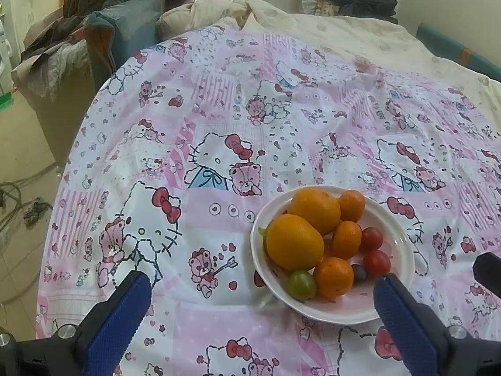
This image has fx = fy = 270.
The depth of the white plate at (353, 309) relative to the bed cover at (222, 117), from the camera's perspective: closer.
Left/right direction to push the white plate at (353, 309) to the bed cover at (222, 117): left.
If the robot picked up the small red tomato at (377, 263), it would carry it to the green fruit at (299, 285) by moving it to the left in the frame.
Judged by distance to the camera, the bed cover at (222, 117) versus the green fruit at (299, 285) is farther.
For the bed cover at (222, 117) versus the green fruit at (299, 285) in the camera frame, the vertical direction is up.
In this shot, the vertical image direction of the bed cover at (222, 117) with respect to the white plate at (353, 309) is up.
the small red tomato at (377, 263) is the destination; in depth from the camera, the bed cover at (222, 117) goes closer
